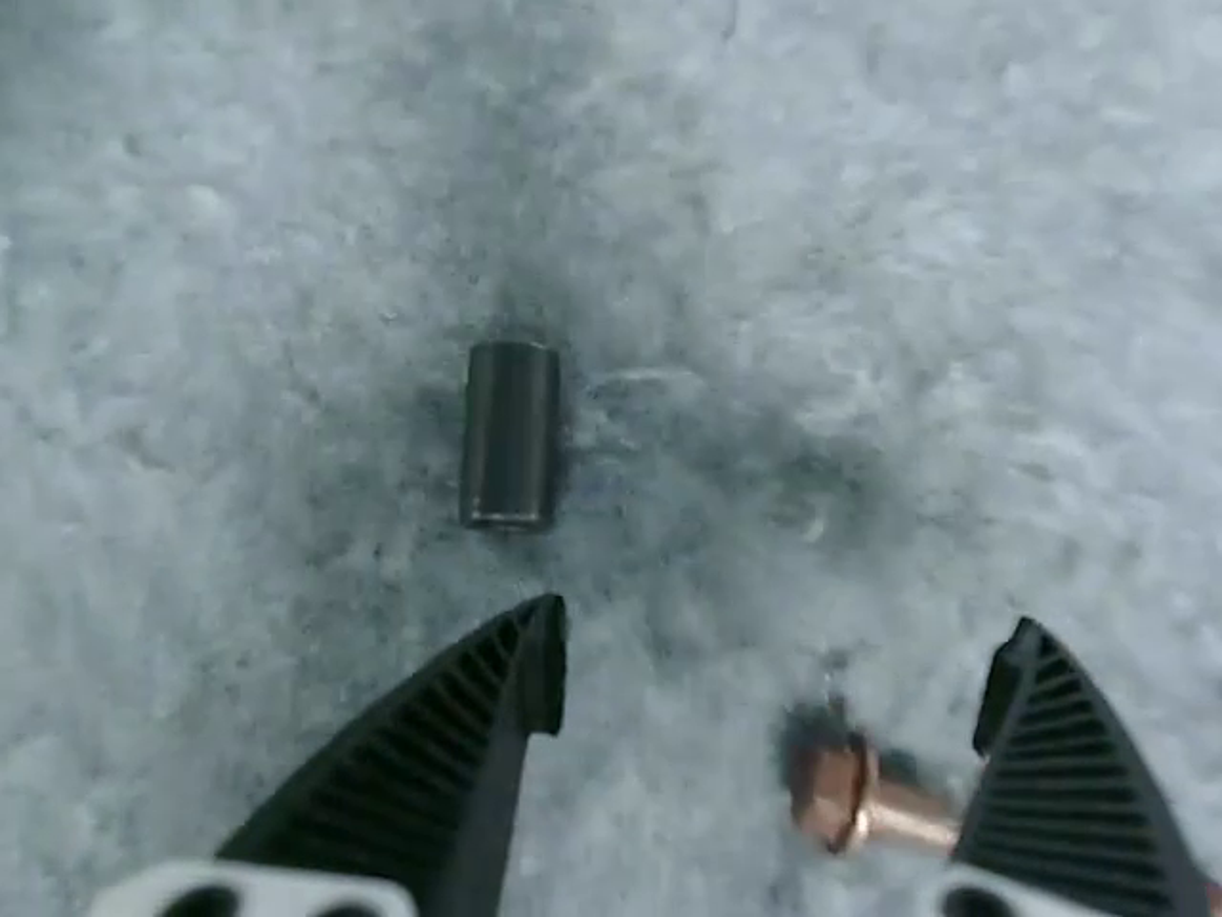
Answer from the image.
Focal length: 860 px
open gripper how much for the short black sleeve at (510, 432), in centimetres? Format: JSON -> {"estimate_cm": 1.8}
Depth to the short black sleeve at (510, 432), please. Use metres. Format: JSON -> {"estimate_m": 0.156}
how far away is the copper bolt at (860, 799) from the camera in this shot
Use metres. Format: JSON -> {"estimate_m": 0.139}
